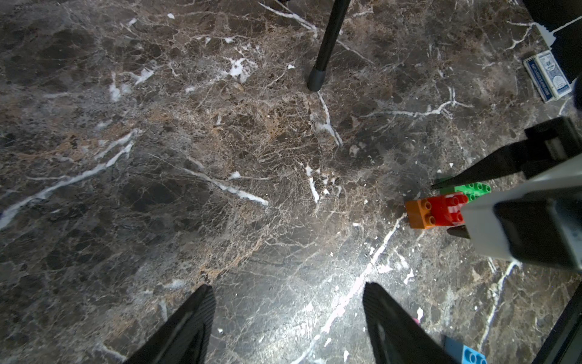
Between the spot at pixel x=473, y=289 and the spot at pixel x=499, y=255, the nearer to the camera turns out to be the spot at pixel x=499, y=255.
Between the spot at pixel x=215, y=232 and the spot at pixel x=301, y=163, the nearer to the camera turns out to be the spot at pixel x=215, y=232.
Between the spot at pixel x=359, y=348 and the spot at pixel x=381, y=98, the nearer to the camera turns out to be the spot at pixel x=359, y=348.
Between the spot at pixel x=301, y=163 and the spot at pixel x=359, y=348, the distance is 18.4 centimeters.
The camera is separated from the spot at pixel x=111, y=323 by 15.3 centimeters.
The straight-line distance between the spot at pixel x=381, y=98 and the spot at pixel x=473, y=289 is 26.2 centimeters.
